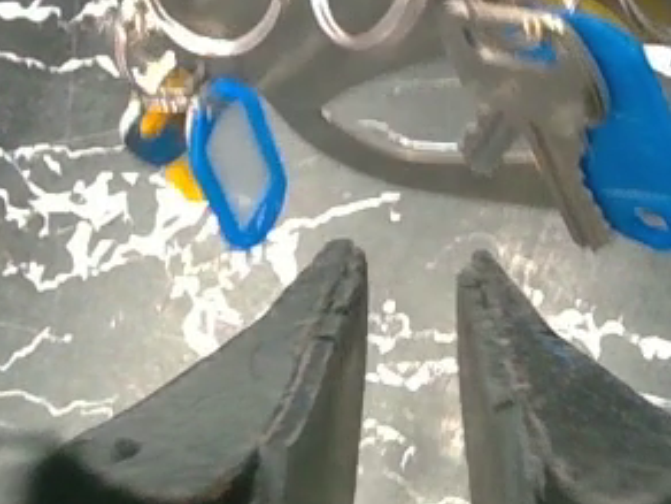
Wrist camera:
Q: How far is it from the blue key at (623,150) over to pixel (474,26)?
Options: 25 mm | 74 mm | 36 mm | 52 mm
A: 25 mm
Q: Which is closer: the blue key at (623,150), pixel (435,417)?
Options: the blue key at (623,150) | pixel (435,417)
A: the blue key at (623,150)
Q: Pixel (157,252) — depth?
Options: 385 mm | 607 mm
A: 385 mm
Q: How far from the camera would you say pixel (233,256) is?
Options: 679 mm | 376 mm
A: 376 mm
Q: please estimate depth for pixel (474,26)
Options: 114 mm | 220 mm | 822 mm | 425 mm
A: 114 mm
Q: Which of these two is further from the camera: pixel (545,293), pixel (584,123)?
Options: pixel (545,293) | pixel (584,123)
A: pixel (545,293)
